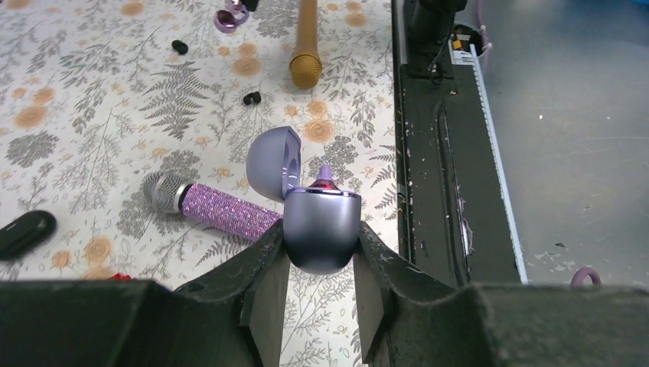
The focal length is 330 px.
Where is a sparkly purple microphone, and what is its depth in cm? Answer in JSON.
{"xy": [174, 195], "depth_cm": 36.7}
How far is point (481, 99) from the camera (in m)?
0.502
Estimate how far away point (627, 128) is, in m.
0.482
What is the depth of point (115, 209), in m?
0.401
